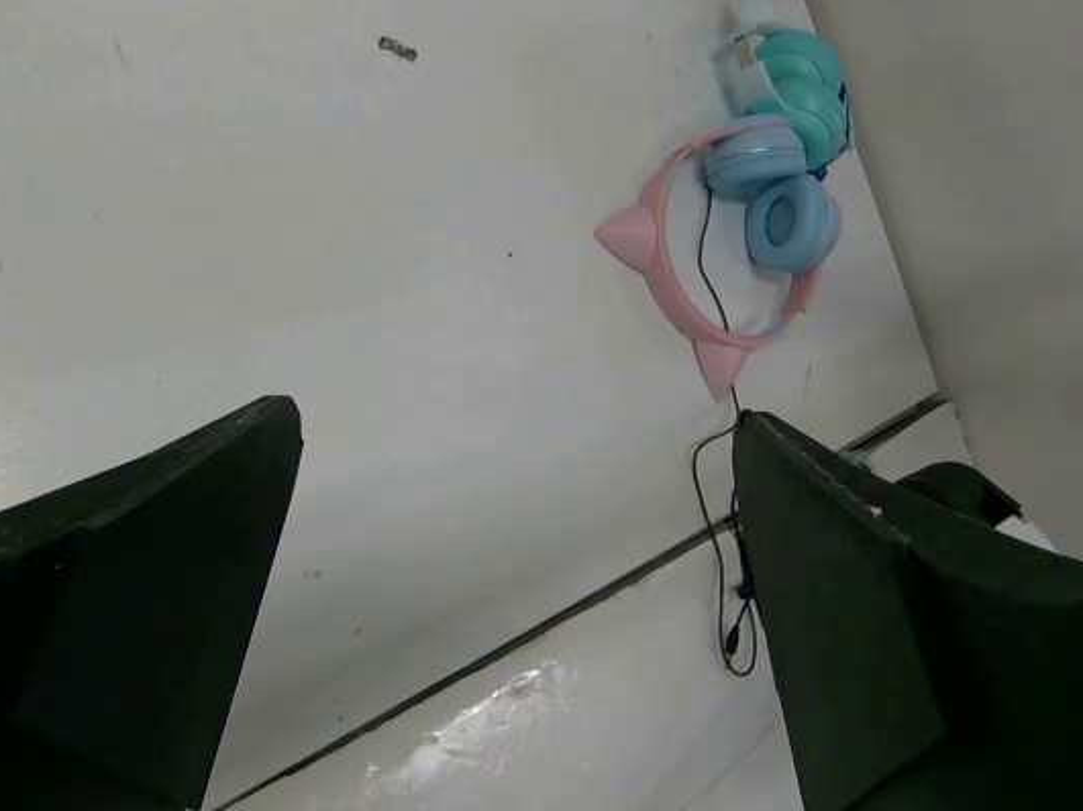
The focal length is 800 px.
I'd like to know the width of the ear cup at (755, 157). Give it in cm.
4.5
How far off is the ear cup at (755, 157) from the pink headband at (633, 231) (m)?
0.127
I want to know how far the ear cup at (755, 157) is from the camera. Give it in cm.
65.2
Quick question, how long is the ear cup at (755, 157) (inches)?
3.3
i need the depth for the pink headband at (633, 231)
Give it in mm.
618
